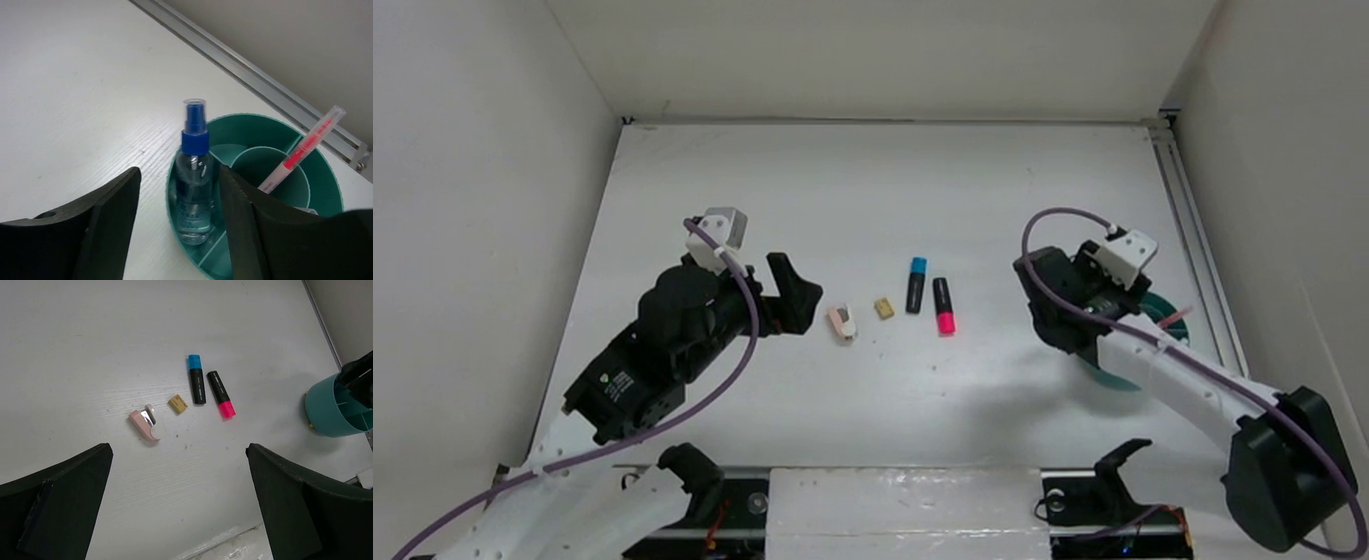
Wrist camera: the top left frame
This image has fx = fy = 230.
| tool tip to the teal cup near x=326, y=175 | 0.130 meters |
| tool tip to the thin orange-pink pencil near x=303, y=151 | 0.084 meters |
